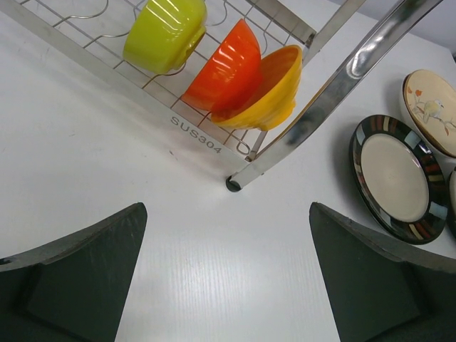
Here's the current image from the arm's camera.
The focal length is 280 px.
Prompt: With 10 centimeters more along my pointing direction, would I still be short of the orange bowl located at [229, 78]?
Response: yes

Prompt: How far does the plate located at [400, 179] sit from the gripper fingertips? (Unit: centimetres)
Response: about 44.4 centimeters

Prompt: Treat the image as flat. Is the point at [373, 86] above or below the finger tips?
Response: above

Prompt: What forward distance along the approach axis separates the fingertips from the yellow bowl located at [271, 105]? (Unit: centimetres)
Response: about 15.0 centimeters

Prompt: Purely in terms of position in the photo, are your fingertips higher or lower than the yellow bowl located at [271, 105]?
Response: lower

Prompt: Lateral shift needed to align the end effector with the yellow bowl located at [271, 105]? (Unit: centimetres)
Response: 4.9 centimeters to the right

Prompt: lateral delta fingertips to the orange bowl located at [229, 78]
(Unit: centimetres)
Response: 0.8 centimeters to the right

